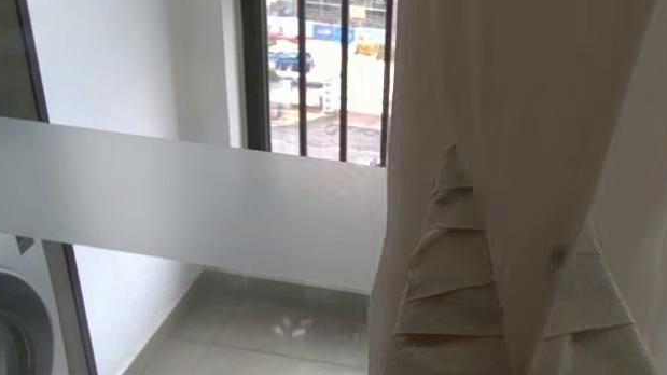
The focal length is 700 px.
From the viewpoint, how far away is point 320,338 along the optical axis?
209.7 centimetres

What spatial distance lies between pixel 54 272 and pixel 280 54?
85.6 centimetres

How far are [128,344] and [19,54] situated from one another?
83.9cm

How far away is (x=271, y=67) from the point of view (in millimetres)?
2077

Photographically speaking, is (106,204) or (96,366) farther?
(96,366)

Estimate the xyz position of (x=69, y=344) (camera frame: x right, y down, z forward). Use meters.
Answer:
(-0.578, 0.352, 1.663)

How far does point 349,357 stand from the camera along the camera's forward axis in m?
2.02

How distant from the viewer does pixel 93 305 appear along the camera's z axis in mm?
1743

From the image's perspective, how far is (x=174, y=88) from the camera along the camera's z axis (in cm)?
200.1

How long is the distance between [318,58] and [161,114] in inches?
17.84

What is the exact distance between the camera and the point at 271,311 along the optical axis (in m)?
2.21

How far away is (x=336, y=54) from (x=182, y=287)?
0.84 meters

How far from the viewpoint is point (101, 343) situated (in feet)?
5.92

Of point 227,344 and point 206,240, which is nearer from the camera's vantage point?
point 206,240

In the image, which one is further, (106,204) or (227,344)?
(227,344)

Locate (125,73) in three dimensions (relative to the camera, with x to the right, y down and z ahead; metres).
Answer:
(-0.485, -0.268, 1.754)

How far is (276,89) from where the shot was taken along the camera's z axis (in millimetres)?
2104

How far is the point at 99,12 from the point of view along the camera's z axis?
1615 mm

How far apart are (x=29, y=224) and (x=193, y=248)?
3.72 inches

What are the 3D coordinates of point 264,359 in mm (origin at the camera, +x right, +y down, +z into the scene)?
(-187, 490, 2030)

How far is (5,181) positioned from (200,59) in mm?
1645
